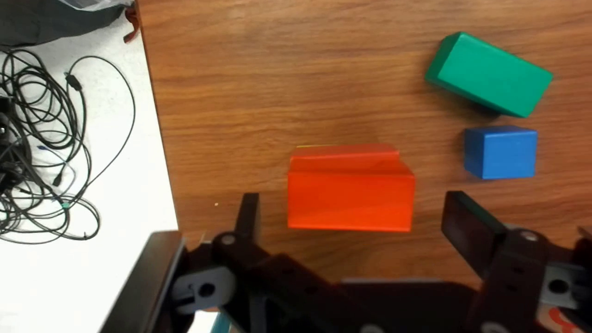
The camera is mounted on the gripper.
In OpenGL-style texture coordinates with v = 0 at the bottom of the image, which has the smaller v, the green block @ x=475, y=70 or the small blue block @ x=500, y=146?
The small blue block.
If the image were displayed upside down on a monitor, which of the green block @ x=475, y=70 or the small blue block @ x=500, y=146 would a viewer see further up the screen?
The small blue block.
